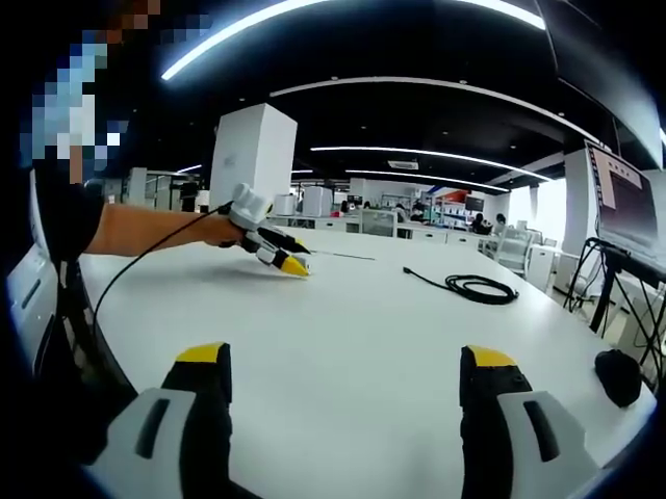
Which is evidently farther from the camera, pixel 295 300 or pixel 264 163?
pixel 264 163

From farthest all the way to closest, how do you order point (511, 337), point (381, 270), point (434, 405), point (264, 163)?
1. point (264, 163)
2. point (381, 270)
3. point (511, 337)
4. point (434, 405)

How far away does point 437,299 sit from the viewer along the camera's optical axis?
337 mm

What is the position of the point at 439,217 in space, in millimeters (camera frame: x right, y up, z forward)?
(2402, 915, 5163)

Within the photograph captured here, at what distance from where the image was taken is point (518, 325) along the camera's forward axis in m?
0.233

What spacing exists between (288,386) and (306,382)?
0.58 inches

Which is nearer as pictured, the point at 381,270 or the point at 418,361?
the point at 418,361

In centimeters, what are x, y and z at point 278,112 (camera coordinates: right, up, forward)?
(-112.7, 240.6, 306.9)

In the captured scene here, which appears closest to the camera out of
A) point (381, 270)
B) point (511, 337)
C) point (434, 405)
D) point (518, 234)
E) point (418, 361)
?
point (434, 405)

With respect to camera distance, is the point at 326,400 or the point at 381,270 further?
the point at 381,270

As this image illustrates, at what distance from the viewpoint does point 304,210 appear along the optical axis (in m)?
2.854

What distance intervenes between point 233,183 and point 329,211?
5.351 ft

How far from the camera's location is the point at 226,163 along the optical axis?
3.039 m

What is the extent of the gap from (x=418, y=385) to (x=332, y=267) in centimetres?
37.0

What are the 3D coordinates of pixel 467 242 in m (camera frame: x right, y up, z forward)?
(1.452, 0.132, 2.313)

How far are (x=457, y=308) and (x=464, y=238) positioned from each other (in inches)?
93.77

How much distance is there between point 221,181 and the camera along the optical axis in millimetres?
3111

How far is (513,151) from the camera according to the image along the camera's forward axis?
333.0 cm

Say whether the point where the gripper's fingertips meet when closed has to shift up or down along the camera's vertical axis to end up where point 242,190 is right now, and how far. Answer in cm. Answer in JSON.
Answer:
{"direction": "up", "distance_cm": 16.4}

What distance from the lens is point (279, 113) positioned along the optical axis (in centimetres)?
310.5

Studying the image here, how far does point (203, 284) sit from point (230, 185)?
3371mm

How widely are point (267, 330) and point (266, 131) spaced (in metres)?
3.575

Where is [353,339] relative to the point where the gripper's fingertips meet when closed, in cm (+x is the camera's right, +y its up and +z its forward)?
(-0.2, -3.4, 8.9)

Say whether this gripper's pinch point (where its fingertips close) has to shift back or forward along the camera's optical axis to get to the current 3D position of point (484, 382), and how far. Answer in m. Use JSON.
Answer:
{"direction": "back", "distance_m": 0.062}

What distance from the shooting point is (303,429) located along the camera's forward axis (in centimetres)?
10.2

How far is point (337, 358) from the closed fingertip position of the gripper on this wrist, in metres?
0.071

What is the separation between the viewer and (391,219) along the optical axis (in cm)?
239.4
